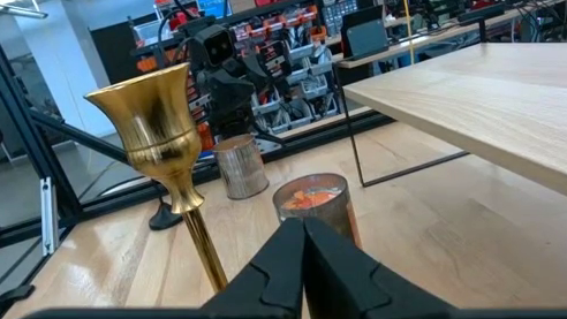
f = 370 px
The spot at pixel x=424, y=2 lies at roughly 102.3 inches from the camera.
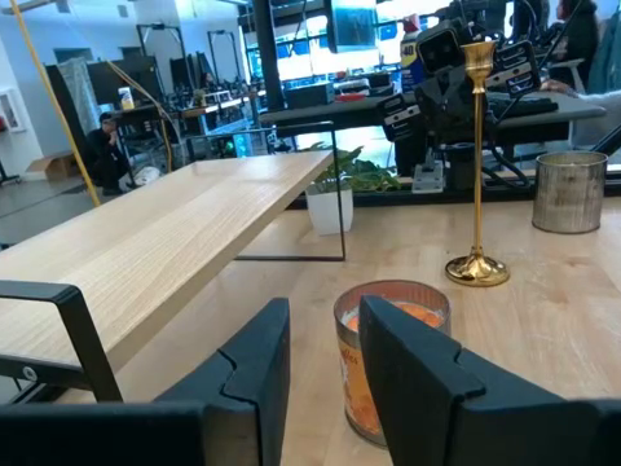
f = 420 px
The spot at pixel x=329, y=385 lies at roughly 13.4 inches from the camera.
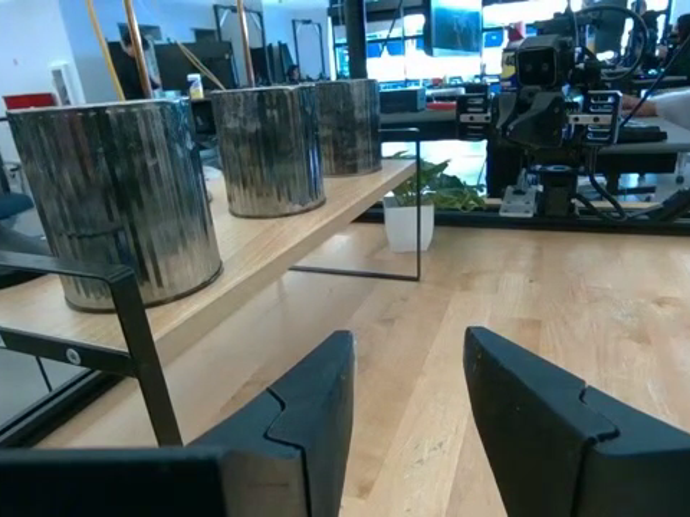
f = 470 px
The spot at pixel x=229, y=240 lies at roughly 11.7 inches from the camera.
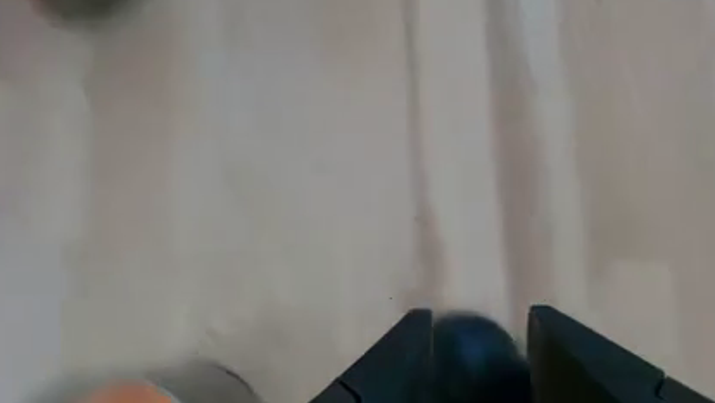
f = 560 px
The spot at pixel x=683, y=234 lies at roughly 11.9 inches from the camera.
